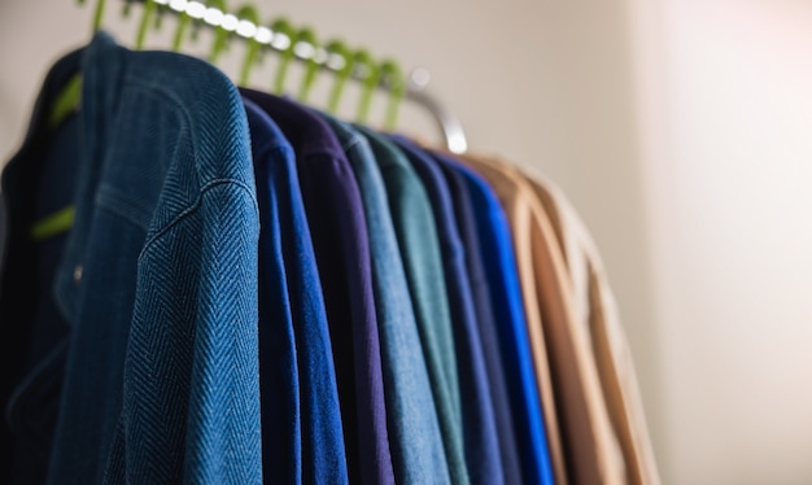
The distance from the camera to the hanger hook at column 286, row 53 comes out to 86 cm.
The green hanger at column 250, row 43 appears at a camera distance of 84 cm.
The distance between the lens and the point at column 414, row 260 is 67 cm.
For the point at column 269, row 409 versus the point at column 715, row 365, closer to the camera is the point at column 269, row 409.
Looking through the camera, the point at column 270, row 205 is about 58 cm away.
